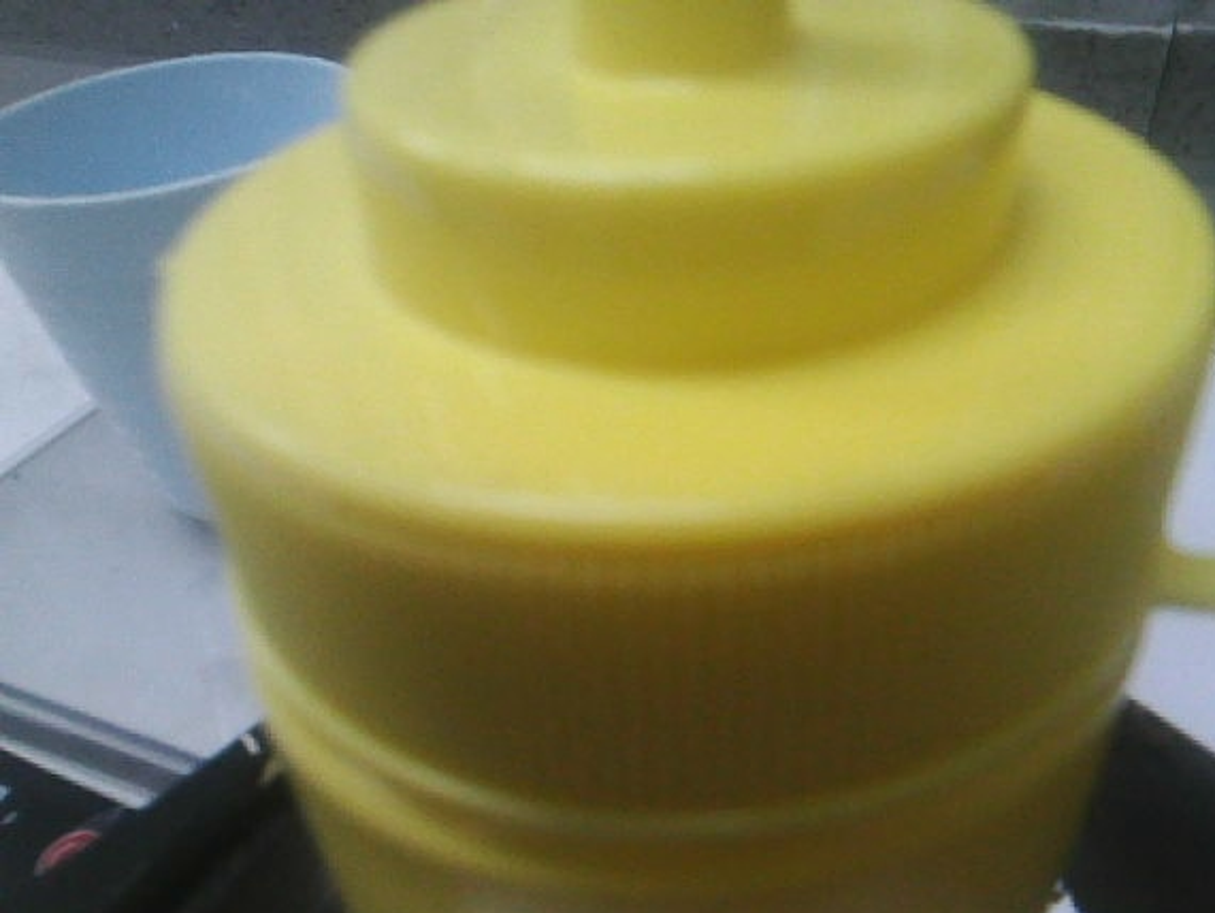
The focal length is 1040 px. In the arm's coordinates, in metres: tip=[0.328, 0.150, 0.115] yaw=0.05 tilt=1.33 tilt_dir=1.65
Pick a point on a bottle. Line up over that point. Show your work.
Bottle: at (685, 399)
Going straight down, the gripper lands at: (696, 773)
Error right in the picture ≈ 0.006 m
Error up in the picture ≈ -0.007 m (as if seen from straight overhead; perspective puts the point's pixel above the landing spot)
Picture right, in the arm's axes = (cos(yaw), sin(yaw)) = (cos(0.05), sin(0.05)) = (0.999, 0.050)
Picture up, in the arm's axes = (-sin(yaw), cos(yaw)) = (-0.050, 0.999)
Move = error right * picture right + error up * picture up = 0.006 * (0.999, 0.050) + (-0.007) * (-0.050, 0.999) = (0.006, -0.007) m
New position = tip + move = (0.328, 0.150) + (0.006, -0.007) = (0.334, 0.143) m
Distance to move = sqrt(0.006^2 + (-0.007)^2) = 0.009 m
Lined up already (within 0.02 m)? 0.009 < 0.02, so yes
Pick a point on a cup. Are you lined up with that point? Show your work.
Cup: at (111, 158)
Going straight down, the gripper lands at: (696, 773)
Error right in the picture ≈ -0.118 m
Error up in the picture ≈ 0.153 m
Picture right, in the arm's axes = (cos(yaw), sin(yaw)) = (cos(0.05), sin(0.05)) = (0.999, 0.050)
Picture up, in the arm's axes = (-sin(yaw), cos(yaw)) = (-0.050, 0.999)
Move = error right * picture right + error up * picture up = -0.118 * (0.999, 0.050) + 0.153 * (-0.050, 0.999) = (-0.126, 0.147) m
New position = tip + move = (0.328, 0.150) + (-0.126, 0.147) = (0.202, 0.297) m
Distance to move = sqrt((-0.126)^2 + 0.147^2) = 0.194 m
Lined up (within 0.02 m)? 0.194 >= 0.02, so no
